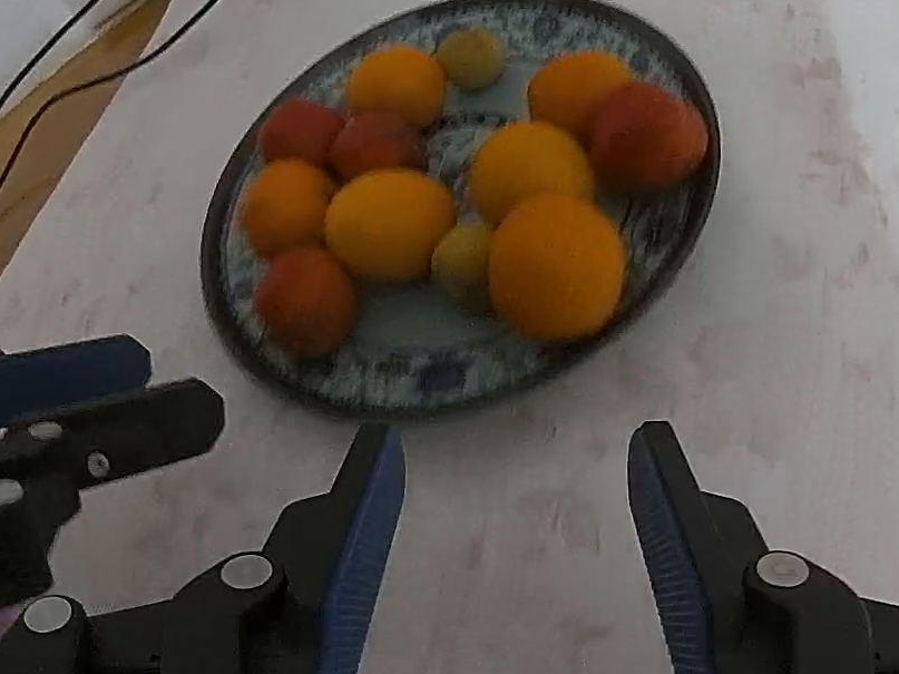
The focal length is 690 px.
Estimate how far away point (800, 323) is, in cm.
17.4
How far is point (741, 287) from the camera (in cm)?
18.5
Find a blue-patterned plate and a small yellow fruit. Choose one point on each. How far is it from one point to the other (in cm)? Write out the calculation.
Blue-patterned plate: at (416, 359), depth ≈ 19.2 cm
Small yellow fruit: at (527, 157), depth ≈ 18.4 cm
Offset across the image ≈ 6.4 cm
Depth offset = 19.2 - 18.4 = 0.8 cm
Total distance = √(offset across the image² + depth offset²) = √(6.4² + 0.8²) = 6.4 cm
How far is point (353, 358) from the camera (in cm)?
19.6
